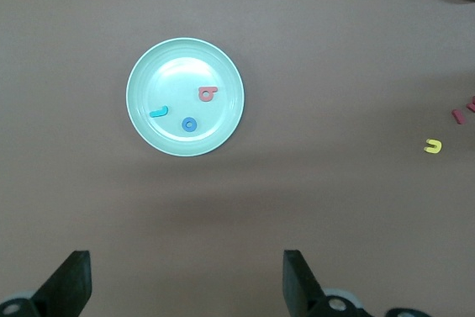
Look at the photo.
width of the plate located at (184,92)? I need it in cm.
19.7
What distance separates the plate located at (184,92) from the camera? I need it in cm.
56.3
